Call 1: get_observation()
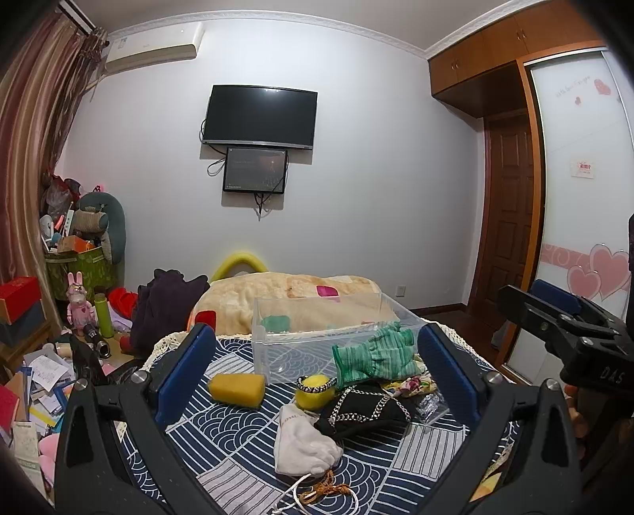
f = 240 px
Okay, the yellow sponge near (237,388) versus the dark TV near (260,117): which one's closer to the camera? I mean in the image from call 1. yellow sponge
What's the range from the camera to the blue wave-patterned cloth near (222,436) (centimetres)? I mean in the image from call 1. 19.9
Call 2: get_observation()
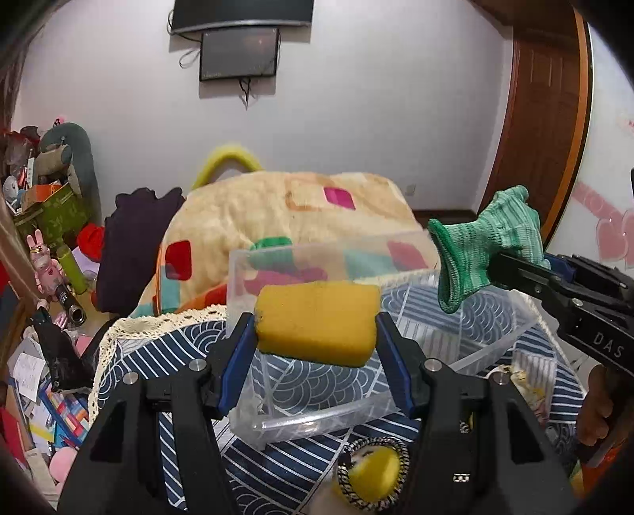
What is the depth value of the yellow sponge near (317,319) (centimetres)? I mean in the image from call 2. 10.9
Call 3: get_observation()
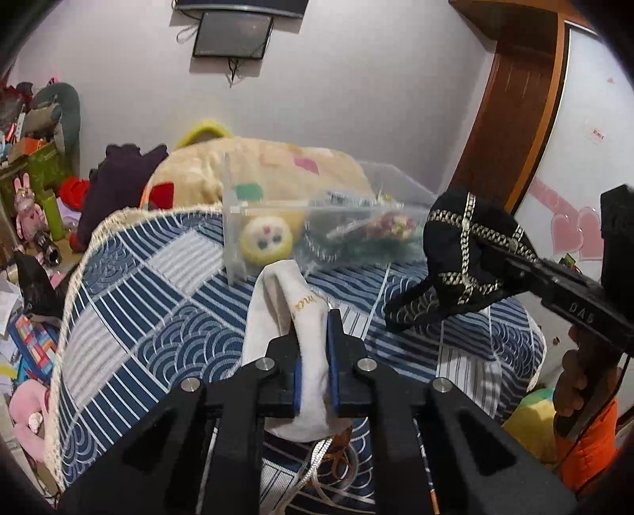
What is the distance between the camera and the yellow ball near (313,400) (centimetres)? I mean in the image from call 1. 23.9
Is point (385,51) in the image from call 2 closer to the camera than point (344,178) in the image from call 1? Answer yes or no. Yes.
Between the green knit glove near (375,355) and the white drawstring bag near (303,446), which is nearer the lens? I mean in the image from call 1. white drawstring bag
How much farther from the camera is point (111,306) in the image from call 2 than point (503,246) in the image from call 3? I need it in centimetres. 27.2
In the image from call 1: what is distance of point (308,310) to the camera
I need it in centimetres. 45.0
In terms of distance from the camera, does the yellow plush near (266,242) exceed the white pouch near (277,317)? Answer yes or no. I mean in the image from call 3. Yes.
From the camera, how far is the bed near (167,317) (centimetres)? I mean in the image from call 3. 16.7
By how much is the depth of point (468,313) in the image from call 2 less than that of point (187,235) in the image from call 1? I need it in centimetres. 121.7
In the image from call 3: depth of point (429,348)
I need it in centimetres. 18.8
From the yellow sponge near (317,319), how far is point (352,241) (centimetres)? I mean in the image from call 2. 14.5
